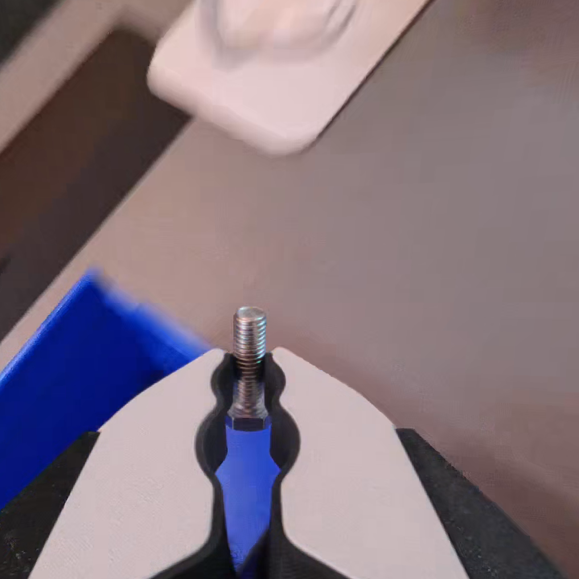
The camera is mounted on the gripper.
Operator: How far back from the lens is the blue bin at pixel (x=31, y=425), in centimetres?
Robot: Around 23.0 centimetres.
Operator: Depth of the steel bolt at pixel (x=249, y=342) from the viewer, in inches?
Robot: Around 5.1 inches.
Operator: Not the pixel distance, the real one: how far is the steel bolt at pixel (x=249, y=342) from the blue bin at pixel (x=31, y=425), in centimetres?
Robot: Around 17.5 centimetres.
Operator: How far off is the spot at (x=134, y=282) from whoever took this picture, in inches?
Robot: Around 13.4 inches.
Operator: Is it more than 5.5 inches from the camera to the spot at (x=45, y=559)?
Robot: No.
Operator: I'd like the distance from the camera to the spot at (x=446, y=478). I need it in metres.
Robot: Around 0.080 metres.
